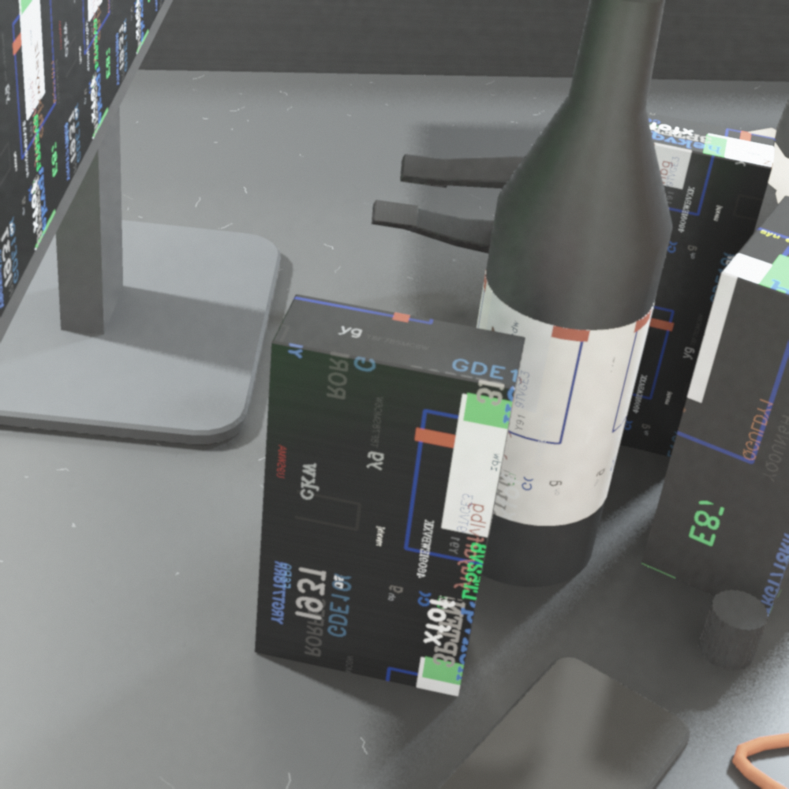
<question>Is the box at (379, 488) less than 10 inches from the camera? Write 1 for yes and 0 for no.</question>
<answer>0</answer>
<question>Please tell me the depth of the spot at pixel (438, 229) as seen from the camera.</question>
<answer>About 33.5 inches</answer>
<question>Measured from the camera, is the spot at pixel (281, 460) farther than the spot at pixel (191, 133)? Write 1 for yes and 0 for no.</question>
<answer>0</answer>
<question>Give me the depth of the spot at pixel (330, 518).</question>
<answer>About 21.9 inches</answer>
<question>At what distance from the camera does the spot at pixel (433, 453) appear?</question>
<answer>About 20.7 inches</answer>
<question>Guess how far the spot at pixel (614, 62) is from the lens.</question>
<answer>About 20.9 inches</answer>
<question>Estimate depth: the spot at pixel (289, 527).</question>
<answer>About 22.1 inches</answer>
